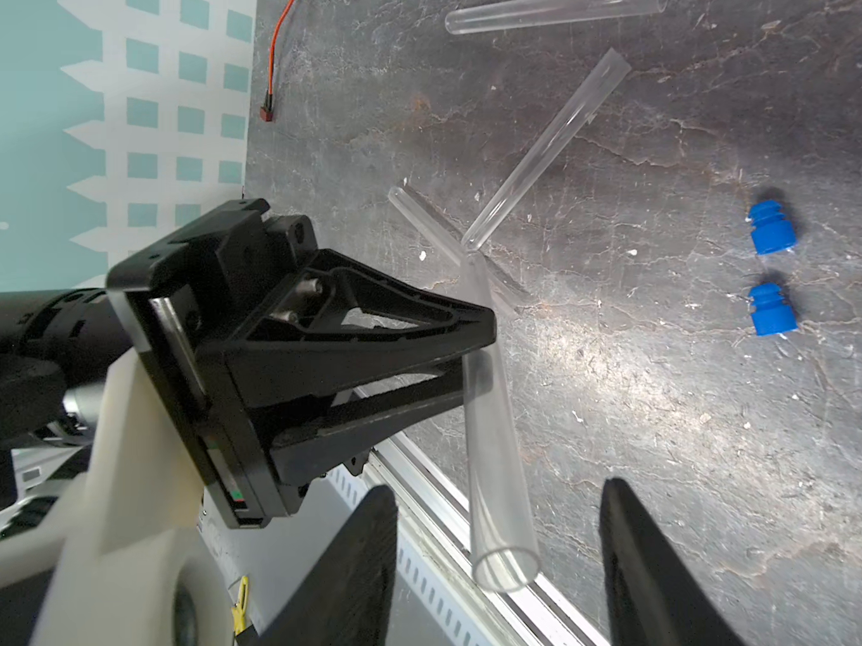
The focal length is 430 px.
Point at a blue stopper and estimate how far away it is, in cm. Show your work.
Location: (775, 236)
Endpoints: (763, 201), (777, 250)
Span in pixels = √((777 - 763)² + (250 - 201)²) = 51 px
Real span ≈ 2.1 cm
Distance from the camera = focal length · real span / span in pixels = 430 · 2.1 / 51 = 17.7 cm
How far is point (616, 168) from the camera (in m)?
0.240
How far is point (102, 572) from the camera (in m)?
0.079
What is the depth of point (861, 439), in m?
0.183
